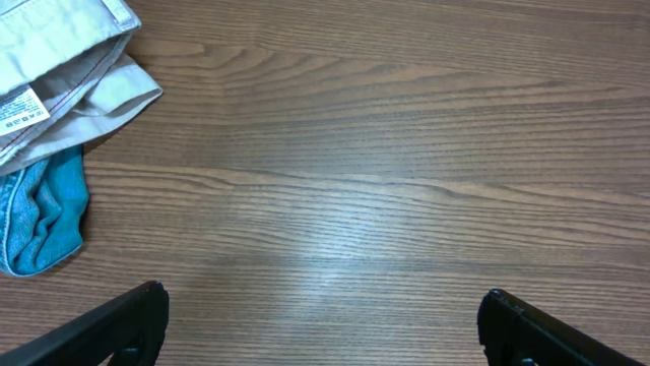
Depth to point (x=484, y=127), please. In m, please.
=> approximately 0.325m
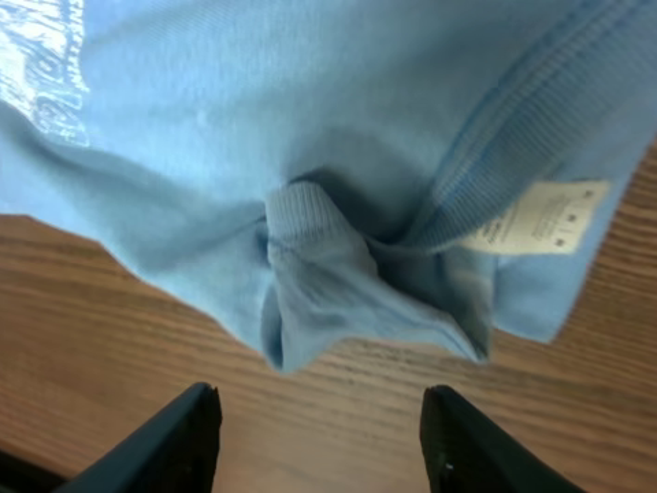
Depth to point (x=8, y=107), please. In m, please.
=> approximately 0.163m
